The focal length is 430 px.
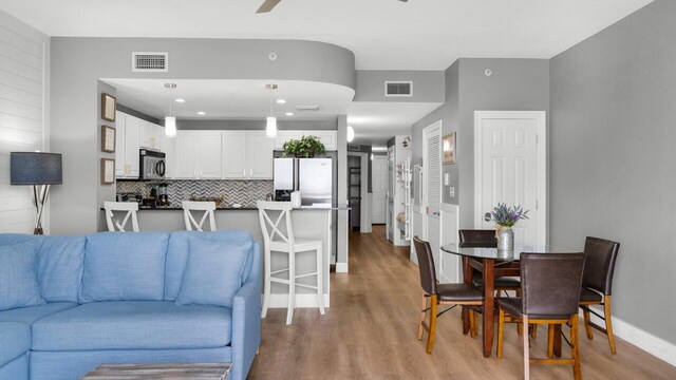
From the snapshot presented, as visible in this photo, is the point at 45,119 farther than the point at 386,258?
No

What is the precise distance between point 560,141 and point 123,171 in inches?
202

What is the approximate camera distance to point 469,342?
354 centimetres

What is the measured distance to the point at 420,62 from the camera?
17.0 ft

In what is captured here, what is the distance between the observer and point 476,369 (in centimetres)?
301

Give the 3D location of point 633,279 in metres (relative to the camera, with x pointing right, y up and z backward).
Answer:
(2.45, -0.74, -3.59)

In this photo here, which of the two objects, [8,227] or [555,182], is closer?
[8,227]

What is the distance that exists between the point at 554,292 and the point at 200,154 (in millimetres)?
5644

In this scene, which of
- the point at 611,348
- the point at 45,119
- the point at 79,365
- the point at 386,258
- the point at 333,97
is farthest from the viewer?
the point at 386,258

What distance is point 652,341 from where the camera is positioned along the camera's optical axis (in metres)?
3.37

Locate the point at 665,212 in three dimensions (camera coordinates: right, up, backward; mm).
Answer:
(2470, -171, -3266)

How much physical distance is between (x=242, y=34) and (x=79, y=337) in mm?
3089

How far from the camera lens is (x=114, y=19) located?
12.9ft

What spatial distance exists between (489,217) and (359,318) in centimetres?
192

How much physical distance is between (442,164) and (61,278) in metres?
4.35

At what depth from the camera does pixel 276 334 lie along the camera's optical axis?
3.70m

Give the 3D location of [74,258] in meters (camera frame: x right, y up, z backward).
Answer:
(-1.82, -0.47, -2.99)

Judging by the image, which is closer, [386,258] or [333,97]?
[333,97]

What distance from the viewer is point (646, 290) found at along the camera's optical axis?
11.3 feet

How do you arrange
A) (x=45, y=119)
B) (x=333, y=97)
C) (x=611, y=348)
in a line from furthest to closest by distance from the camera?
(x=333, y=97) > (x=45, y=119) > (x=611, y=348)

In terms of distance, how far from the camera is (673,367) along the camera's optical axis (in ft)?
10.2

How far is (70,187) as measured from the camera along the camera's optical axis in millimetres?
4398

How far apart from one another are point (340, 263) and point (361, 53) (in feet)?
10.1
